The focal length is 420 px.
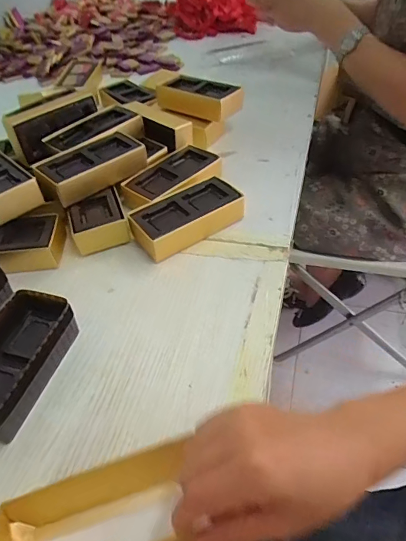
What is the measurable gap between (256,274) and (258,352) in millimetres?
89

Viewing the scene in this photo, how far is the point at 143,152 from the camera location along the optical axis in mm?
488

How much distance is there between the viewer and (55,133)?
525 millimetres

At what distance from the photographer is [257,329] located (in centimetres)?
36.7

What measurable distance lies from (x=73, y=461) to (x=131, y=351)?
9.4 cm

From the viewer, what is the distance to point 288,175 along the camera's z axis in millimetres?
527

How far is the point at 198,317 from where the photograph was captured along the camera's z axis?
1.250 ft

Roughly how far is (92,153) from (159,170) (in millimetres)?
79

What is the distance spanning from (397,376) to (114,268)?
37.88 inches

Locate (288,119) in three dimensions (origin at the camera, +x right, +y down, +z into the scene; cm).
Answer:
(12.7, -22.5, 62.3)

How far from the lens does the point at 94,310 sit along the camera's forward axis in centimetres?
39.5

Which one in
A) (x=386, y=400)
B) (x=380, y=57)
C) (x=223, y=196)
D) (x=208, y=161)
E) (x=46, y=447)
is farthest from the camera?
(x=380, y=57)

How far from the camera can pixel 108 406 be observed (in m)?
0.331

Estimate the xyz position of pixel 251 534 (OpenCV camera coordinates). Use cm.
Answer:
(2.5, 13.5, 21.6)

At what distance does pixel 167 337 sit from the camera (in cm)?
36.7

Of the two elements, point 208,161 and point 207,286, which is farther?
point 208,161

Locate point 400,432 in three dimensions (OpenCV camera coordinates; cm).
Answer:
(11.6, 9.5, 24.7)

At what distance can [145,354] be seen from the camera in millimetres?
358

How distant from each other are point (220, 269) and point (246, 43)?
25.50 inches

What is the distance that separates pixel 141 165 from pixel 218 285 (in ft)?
0.605

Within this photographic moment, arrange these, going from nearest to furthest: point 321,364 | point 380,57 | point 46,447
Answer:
1. point 46,447
2. point 380,57
3. point 321,364

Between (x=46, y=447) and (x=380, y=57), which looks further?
(x=380, y=57)

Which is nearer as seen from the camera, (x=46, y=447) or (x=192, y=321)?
(x=46, y=447)
